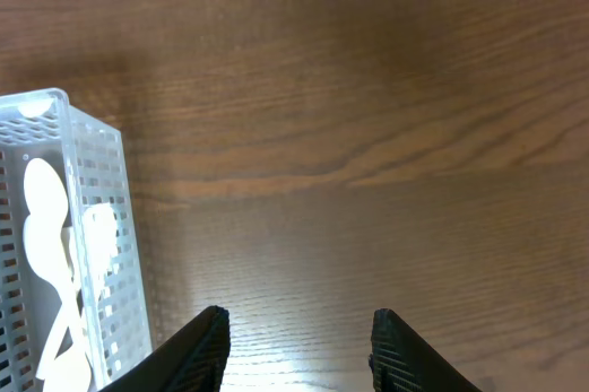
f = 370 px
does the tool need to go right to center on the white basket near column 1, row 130 No
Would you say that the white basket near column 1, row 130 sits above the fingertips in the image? Yes
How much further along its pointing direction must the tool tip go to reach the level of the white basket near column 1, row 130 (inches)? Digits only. 8.1
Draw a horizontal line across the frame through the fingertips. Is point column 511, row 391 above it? No
